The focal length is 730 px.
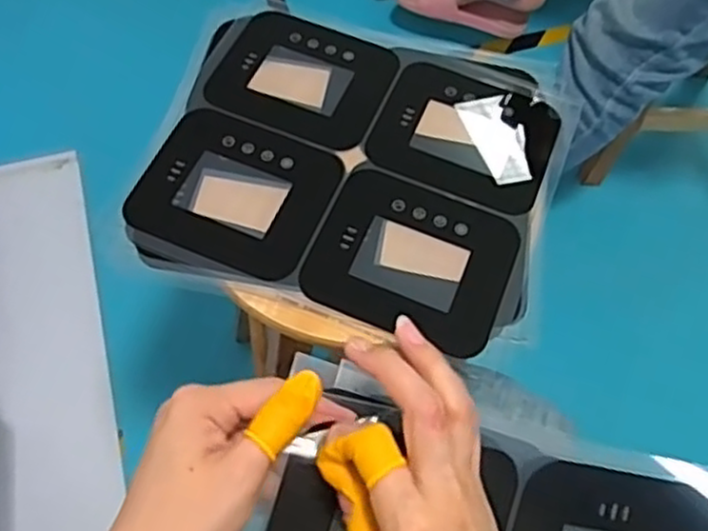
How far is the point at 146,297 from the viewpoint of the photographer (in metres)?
1.177

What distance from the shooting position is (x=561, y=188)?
1.405 meters

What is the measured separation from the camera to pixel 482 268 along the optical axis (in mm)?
555

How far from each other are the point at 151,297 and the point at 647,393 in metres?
1.237

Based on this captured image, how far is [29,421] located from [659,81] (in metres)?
1.094

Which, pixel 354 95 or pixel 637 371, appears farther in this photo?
pixel 637 371

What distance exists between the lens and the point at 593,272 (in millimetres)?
1630

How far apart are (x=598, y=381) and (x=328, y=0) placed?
1091mm

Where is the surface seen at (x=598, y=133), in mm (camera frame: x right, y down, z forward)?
(338, -183, 1001)

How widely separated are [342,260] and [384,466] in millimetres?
258

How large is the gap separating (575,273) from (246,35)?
3.826 ft

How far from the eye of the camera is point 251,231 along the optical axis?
56.7 centimetres

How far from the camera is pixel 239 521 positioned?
1.049 ft

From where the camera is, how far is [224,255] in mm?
560

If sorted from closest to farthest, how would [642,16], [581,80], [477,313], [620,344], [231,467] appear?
1. [231,467]
2. [477,313]
3. [642,16]
4. [581,80]
5. [620,344]

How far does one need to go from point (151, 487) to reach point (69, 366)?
1.037 meters

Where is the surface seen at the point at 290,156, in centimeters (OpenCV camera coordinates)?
(-5.2, -9.0, 59.6)

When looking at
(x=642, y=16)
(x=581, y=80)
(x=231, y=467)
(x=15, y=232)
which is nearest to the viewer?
(x=231, y=467)

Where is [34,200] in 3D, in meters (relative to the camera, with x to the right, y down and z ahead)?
(-0.563, -0.117, 1.283)

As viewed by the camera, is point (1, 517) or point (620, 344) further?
point (620, 344)

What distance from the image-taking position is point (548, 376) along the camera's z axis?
68.98 inches

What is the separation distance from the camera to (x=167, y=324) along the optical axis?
1137 mm
